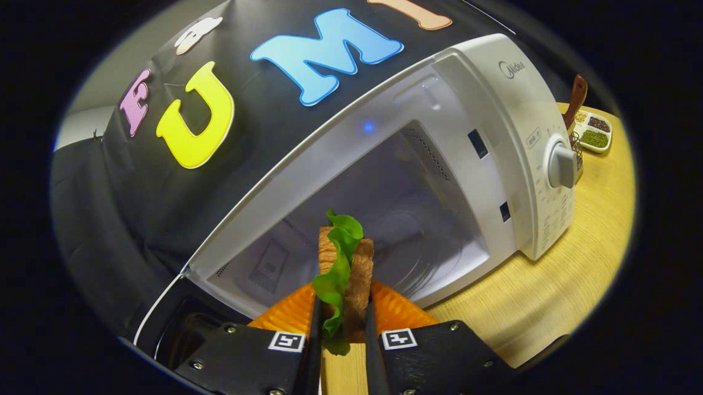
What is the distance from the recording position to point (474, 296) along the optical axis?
16.5 centimetres

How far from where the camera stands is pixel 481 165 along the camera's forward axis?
4.55 inches

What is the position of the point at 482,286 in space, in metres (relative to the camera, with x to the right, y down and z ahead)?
(0.154, 0.116, 0.170)

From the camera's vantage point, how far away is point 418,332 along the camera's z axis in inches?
2.40

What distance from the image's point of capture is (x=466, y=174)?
0.120 m

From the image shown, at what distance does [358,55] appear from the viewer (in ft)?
1.235

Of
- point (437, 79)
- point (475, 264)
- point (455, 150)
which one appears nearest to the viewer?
point (437, 79)

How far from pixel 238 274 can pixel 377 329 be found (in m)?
0.192

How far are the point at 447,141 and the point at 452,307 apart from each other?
204mm

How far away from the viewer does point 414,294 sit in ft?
0.640

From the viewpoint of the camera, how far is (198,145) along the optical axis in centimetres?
41.7

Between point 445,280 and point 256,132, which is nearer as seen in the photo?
point 445,280

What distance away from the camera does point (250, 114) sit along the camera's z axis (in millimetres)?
415

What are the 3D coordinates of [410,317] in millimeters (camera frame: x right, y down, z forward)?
(32, 72, 83)

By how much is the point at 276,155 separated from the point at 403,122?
417mm

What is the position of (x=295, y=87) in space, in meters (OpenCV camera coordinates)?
(-0.134, -0.309, 0.401)

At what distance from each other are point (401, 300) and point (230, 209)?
1.806ft

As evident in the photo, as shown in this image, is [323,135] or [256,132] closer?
[323,135]

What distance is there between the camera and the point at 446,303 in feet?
0.603

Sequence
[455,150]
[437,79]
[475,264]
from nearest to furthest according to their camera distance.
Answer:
[437,79], [455,150], [475,264]

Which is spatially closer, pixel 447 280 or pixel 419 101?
pixel 419 101

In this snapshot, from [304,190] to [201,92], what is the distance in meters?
0.592

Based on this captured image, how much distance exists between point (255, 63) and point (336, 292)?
0.604m
